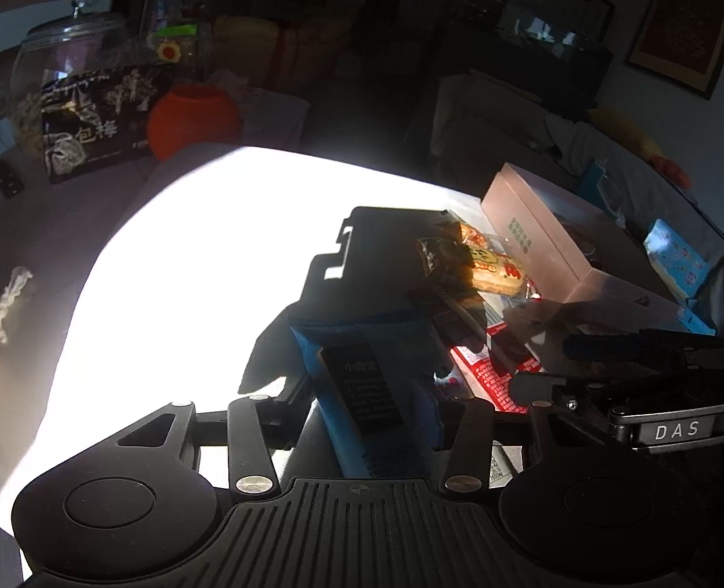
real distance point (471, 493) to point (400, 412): 80 millimeters
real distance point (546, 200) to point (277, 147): 512 millimeters
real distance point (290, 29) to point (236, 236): 1609 millimeters
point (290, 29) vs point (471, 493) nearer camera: Point (471, 493)
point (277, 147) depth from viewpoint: 661 millimeters
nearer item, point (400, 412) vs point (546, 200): Point (400, 412)
